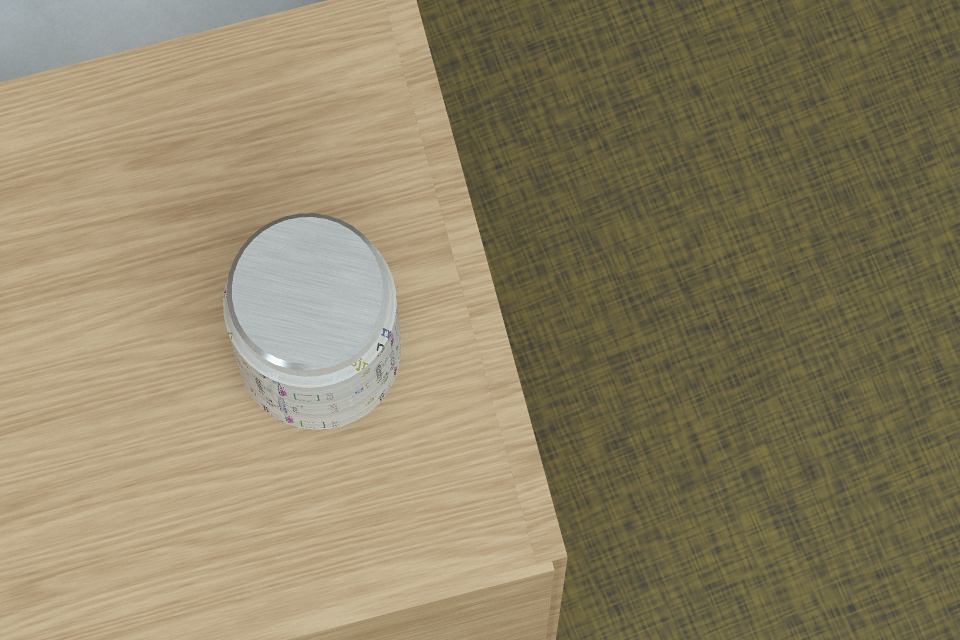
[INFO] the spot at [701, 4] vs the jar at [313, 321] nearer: the jar at [313, 321]
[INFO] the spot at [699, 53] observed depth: 1.96 m
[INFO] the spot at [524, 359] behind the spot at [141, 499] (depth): 0.49 m
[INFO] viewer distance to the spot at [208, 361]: 1.45 m
